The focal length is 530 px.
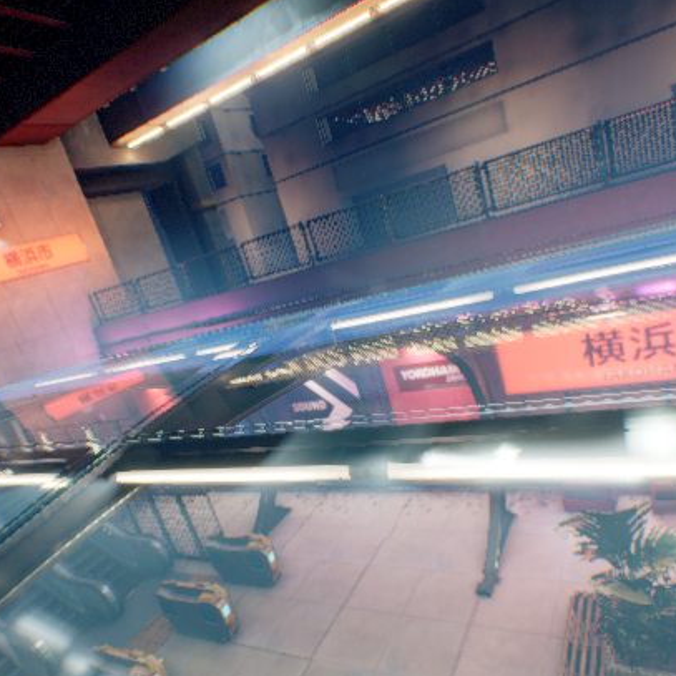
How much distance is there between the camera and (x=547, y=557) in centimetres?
1145

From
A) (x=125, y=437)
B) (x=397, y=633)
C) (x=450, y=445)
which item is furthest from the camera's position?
(x=397, y=633)

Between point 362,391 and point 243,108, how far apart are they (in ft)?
109

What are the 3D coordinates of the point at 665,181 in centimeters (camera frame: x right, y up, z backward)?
(637, 298, -1092)

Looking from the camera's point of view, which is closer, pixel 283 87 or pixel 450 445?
pixel 450 445

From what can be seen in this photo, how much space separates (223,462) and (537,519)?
11387 mm

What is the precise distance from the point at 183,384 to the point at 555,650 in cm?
1036

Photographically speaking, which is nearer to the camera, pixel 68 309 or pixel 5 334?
pixel 5 334

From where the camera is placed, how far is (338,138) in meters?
36.6

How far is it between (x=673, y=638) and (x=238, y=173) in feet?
126

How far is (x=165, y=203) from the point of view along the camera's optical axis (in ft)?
93.6

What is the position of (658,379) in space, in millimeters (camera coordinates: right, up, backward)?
(6978, -960, -11722)

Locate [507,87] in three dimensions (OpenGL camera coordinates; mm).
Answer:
(9048, 13239, -30356)

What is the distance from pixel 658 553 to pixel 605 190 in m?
7.29

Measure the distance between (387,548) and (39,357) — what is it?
13.7m

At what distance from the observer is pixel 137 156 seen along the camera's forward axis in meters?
24.4

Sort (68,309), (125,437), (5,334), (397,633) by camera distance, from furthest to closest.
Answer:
(68,309), (5,334), (397,633), (125,437)

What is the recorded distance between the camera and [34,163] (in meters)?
19.7

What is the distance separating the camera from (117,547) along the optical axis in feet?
52.3

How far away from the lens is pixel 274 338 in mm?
6092

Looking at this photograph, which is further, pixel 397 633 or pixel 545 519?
pixel 545 519

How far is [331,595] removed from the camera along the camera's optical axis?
12202 mm

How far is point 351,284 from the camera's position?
1474 cm
